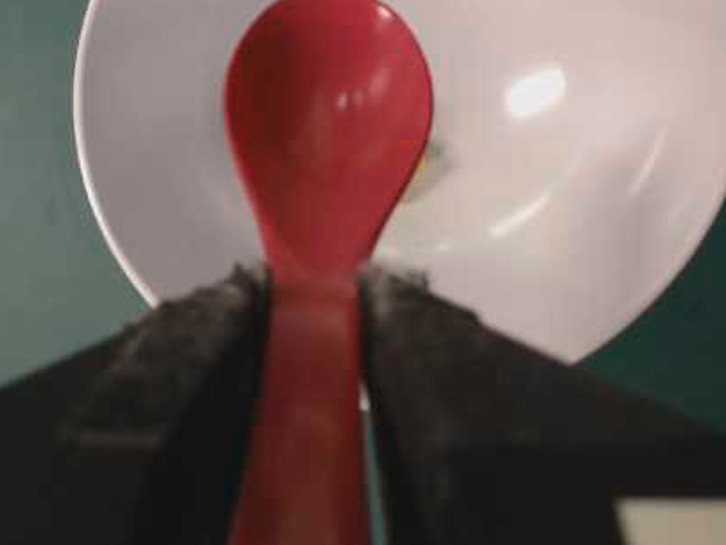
Tell me the distance from the viewpoint to the spot at pixel x=180, y=146.
(A) 0.163m (B) 0.286m
=> (B) 0.286m
The spot at pixel x=667, y=321: more than 0.48m from the lens or not?
(A) No (B) Yes
=> (A) No
What's the depth to the spot at pixel x=486, y=207?
(A) 0.299m (B) 0.144m (C) 0.623m
=> (A) 0.299m
Say whether the spot at pixel x=700, y=334 is located less than 0.57m from the camera that shot this.
(A) Yes (B) No
=> (A) Yes
If I'm looking through this camera, how far away is the spot at pixel x=4, y=259?
(A) 0.574m (B) 0.338m
=> (B) 0.338m
Checking: how far is the spot at pixel x=49, y=266 from my camera right now?
(A) 0.335m (B) 0.633m
=> (A) 0.335m
Can you tell if the spot at pixel x=402, y=232 is more than 0.17m away from the camera?
(A) Yes (B) No
=> (A) Yes
